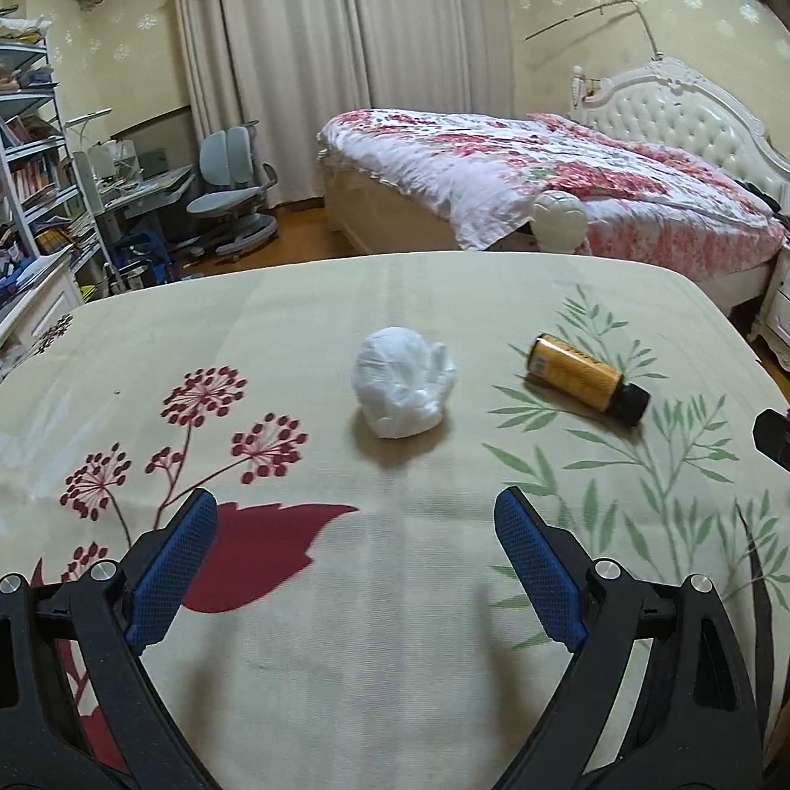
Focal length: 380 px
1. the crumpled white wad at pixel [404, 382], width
5cm or so.
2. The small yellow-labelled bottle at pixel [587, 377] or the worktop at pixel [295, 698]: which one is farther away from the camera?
Farther: the small yellow-labelled bottle
